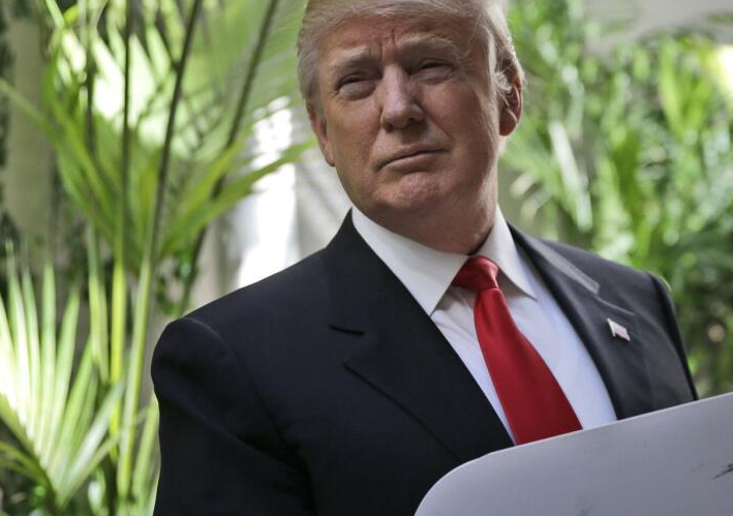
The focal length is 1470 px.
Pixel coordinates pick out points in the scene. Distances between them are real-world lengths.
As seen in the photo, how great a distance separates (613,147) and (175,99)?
10.8 ft

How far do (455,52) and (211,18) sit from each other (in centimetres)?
230

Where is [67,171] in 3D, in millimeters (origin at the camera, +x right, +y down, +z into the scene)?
(-731, -213, 3583)

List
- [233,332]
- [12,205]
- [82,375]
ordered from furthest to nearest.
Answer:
[12,205] → [82,375] → [233,332]

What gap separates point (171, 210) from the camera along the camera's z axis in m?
3.71

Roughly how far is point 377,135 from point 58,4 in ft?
10.6

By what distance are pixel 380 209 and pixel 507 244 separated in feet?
0.68

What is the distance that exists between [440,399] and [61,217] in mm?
3295

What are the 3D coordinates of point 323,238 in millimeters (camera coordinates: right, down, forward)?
(-145, -65, 4899)

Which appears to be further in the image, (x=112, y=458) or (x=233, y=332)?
(x=112, y=458)

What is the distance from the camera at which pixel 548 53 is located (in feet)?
21.2

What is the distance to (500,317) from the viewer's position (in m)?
1.71

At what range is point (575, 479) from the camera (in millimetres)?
1080

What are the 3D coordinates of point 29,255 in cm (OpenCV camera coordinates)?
(-105, -1, 453)

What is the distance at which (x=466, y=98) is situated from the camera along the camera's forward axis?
5.79ft

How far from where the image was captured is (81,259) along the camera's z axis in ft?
15.2

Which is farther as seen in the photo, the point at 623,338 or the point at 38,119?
the point at 38,119

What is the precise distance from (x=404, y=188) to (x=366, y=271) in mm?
108

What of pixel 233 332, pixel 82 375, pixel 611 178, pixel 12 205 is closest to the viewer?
pixel 233 332

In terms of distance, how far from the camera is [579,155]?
22.8 feet

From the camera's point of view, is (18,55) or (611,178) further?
(611,178)

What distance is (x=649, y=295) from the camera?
2021mm

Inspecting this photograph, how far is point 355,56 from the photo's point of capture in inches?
67.5
